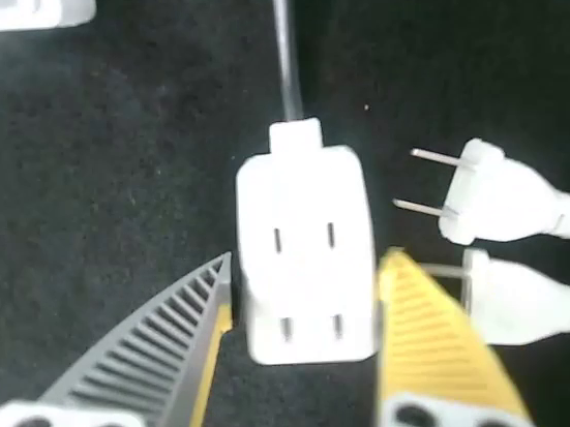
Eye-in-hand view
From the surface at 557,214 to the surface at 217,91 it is 3in.
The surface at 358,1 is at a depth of 4in.
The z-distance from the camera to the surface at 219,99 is 5in.
